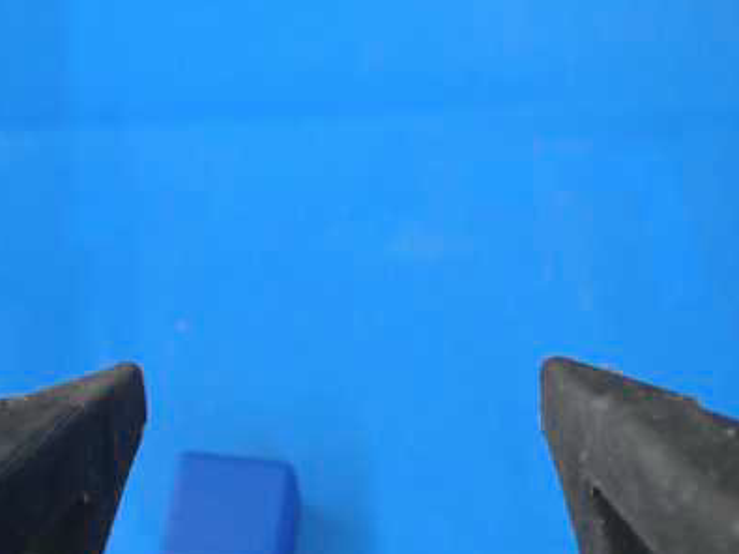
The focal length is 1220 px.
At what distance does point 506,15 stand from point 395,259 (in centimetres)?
13.0

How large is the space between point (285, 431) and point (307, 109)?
0.469 ft

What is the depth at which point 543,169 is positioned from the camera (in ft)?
1.629

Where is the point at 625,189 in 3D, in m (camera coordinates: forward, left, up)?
(0.492, -0.103, 0.035)

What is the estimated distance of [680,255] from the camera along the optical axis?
47.8 cm

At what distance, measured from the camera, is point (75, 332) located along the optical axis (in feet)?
1.512

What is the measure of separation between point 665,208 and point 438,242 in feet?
0.300

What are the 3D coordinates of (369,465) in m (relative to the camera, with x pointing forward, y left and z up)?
(0.436, 0.000, -0.068)

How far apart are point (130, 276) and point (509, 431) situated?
15.8 cm

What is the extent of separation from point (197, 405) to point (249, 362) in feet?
0.084

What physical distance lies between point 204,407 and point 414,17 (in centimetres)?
19.9

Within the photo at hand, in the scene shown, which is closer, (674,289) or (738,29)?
(674,289)

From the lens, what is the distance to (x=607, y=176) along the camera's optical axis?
49.5 centimetres

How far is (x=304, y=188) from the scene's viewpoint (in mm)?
491

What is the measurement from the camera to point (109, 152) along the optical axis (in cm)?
49.9

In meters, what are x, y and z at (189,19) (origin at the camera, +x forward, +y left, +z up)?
(0.532, 0.078, 0.112)

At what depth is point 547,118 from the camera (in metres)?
0.508

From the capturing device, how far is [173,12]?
21.02 inches

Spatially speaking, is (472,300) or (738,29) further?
(738,29)

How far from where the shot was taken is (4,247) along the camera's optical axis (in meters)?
0.478
